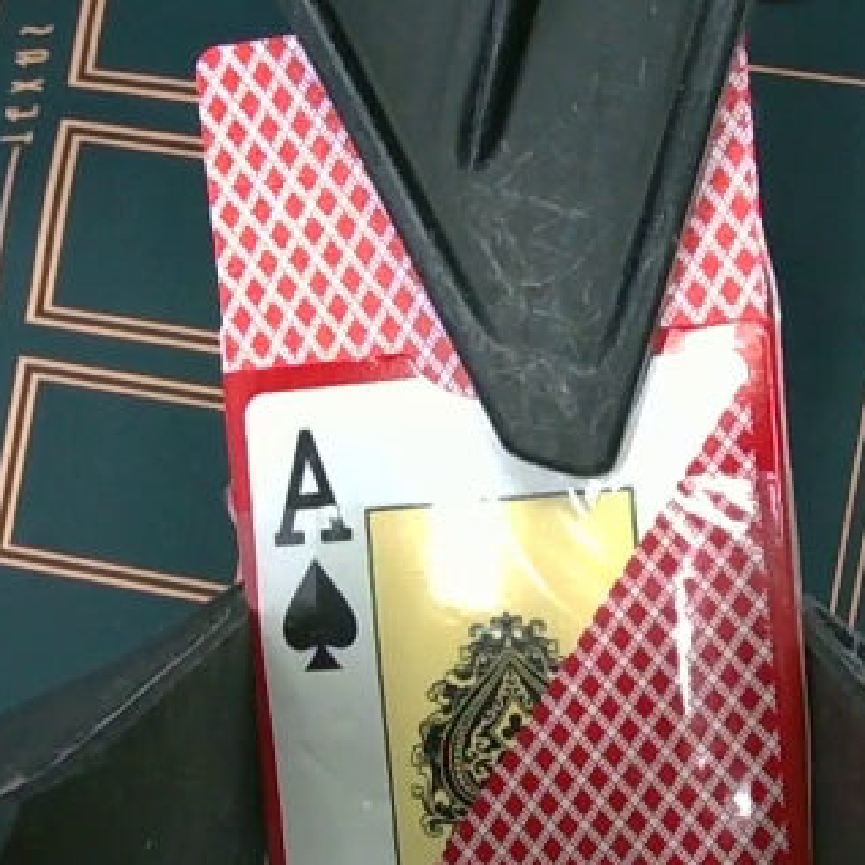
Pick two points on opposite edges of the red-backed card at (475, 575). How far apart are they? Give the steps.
Actual size: about 6.3 cm
Edge pixels: (250, 594), (792, 549)
Apparent size = sqrt((792 - 250)^2 + (594 - 549)^2) = 544 px
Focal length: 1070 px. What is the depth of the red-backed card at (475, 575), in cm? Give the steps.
Distance from the camera = focal length * actual size / apparent size = 1070 * 6.3 / 544 = 12.4 cm
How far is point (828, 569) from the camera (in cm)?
37.7
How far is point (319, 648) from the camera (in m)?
0.124
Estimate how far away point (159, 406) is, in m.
0.399
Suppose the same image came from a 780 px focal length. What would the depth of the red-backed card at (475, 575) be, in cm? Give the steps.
Distance from the camera = focal length * actual size / apparent size = 780 * 6.3 / 544 = 9.0 cm
